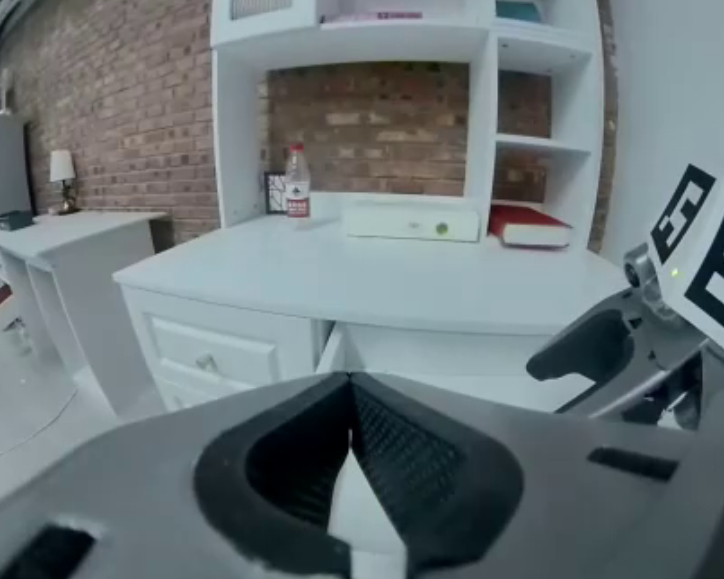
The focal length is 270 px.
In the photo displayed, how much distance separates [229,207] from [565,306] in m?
0.810

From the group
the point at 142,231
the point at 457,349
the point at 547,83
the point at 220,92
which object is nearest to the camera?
the point at 457,349

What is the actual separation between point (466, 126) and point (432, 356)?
0.762 meters

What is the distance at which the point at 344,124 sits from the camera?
80.9cm

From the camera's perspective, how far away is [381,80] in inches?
28.56

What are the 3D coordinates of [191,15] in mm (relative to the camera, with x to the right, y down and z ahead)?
(-708, -1107, 641)

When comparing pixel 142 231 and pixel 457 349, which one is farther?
pixel 142 231

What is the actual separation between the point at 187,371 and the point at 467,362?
0.491 m

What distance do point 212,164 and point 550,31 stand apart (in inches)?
47.39

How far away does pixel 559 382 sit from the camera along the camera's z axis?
374mm

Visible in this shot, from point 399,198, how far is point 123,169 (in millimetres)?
1375

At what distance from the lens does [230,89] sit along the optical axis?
1.929ft

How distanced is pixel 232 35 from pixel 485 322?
0.830 m

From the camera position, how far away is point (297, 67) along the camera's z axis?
72.8 centimetres

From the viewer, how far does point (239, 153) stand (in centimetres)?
70.9

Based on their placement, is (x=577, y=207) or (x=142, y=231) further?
(x=142, y=231)

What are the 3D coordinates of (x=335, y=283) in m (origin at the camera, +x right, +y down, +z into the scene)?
(-0.041, -0.009, 0.415)

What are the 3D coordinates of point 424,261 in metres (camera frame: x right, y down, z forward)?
(0.118, -0.050, 0.501)

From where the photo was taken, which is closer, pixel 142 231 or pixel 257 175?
pixel 257 175

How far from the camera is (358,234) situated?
0.645m

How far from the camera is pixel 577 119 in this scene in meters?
0.523

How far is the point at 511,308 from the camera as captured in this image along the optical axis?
0.346 m

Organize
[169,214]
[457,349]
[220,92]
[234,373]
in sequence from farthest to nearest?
[169,214], [220,92], [234,373], [457,349]
